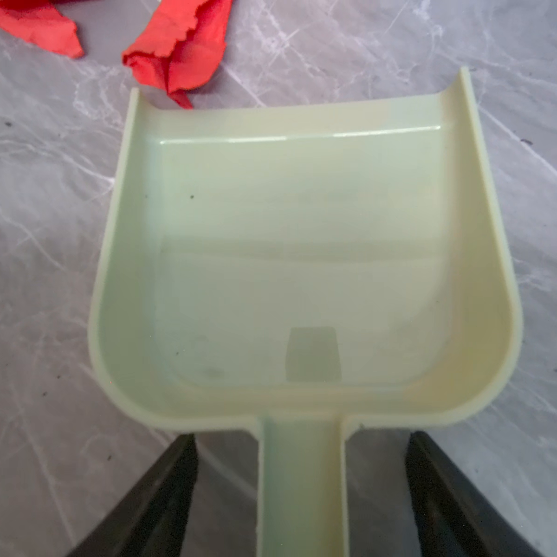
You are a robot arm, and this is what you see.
In the gripper's frame, the pale green dustpan sits relative to its pointing line, up or down, at 2.8 centimetres up.
The side-to-side move that centers the gripper on the pale green dustpan is 0.2 centimetres to the right.
The forward distance from the fingertips along the approach axis to the pale green dustpan is 3.2 centimetres.
